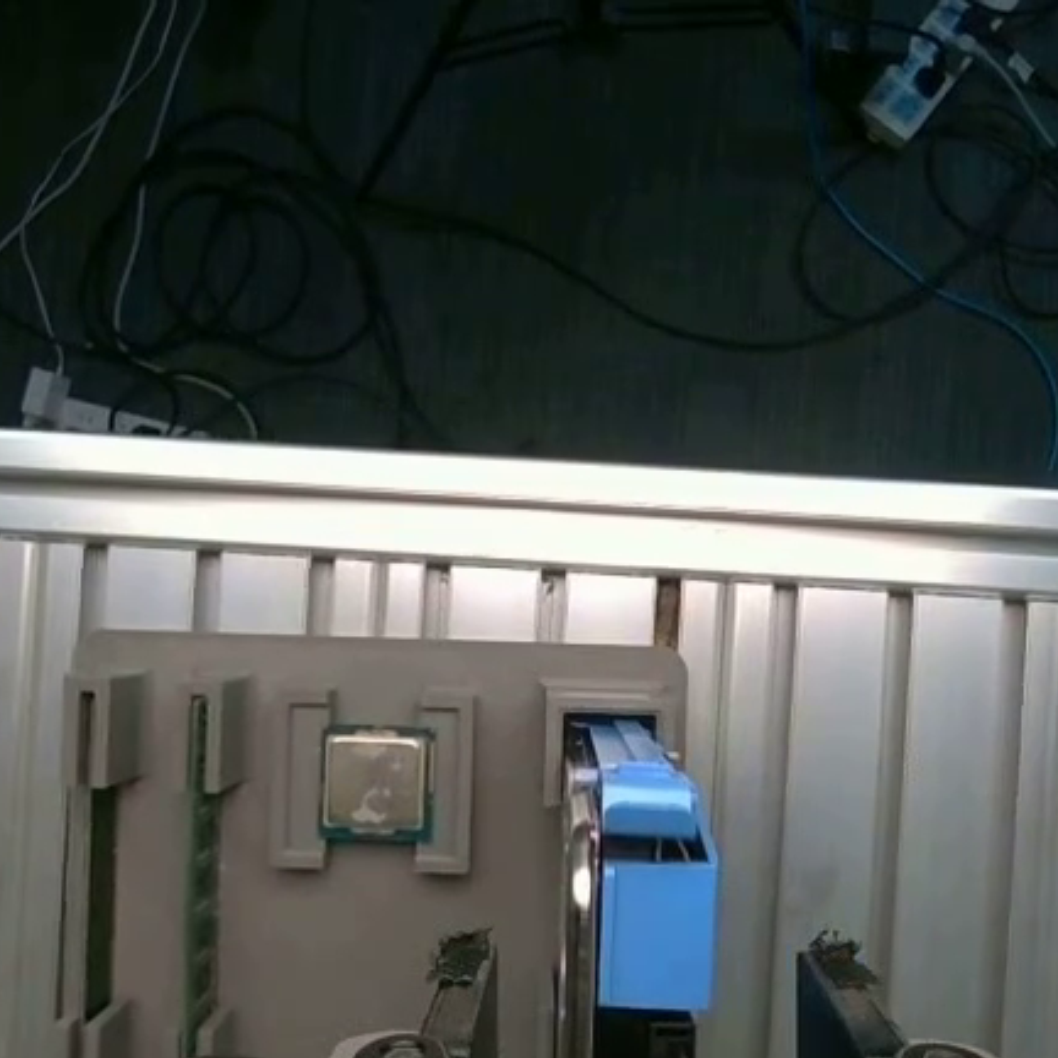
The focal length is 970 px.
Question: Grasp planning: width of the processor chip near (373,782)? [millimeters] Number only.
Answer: 36

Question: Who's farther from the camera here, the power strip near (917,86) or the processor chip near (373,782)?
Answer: power strip

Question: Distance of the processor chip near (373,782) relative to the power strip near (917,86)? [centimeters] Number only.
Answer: 116

